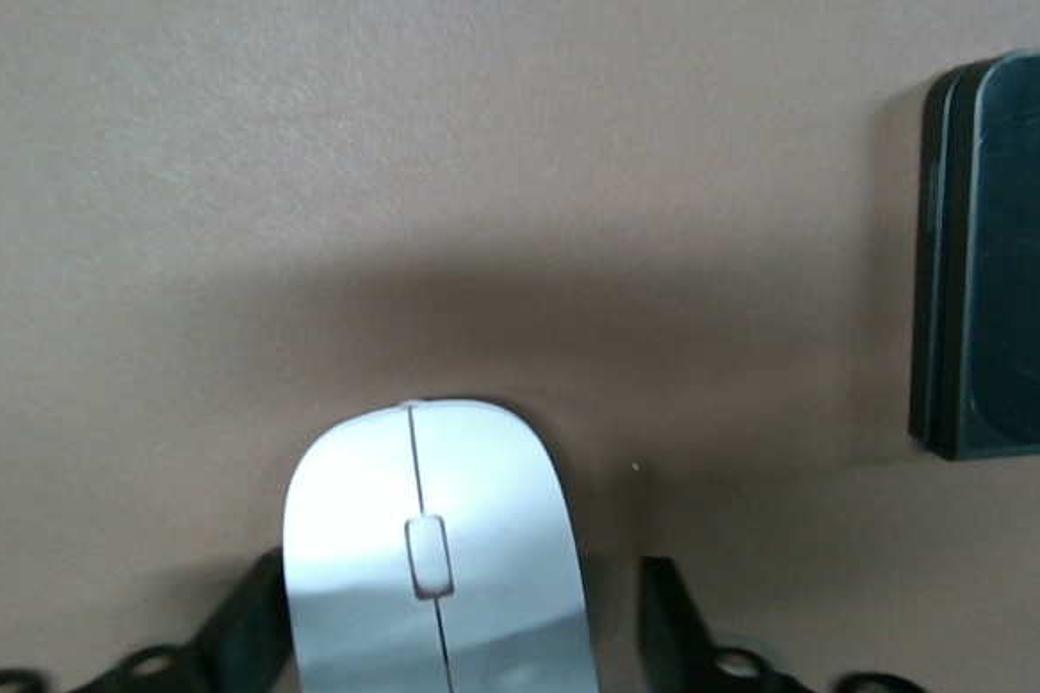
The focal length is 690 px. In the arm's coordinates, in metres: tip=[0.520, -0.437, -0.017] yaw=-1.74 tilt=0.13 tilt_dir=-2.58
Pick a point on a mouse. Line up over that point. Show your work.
Mouse: at (430, 562)
Spot straight below the gripper: (466, 582)
Offset right in the picture ~ -0.008 m
Offset up in the picture ~ 0.022 m
Picture right, in the arm's axes = (cos(yaw), sin(yaw)) = (cos(-1.74), sin(-1.74)) = (-0.168, -0.986)
Picture up, in the arm's axes = (-sin(yaw), cos(yaw)) = (0.986, -0.168)
Move = offset right * picture right + offset up * picture up = -0.008 * (-0.168, -0.986) + 0.022 * (0.986, -0.168) = (0.023, 0.004) m
Goal = tip + move = (0.520, -0.437) + (0.023, 0.004) = (0.543, -0.433) m
Distance to move = sqrt(0.023**2 + 0.004**2) = 0.023 m
Lined up already (within 0.02 m)? 0.023 >= 0.02, so no
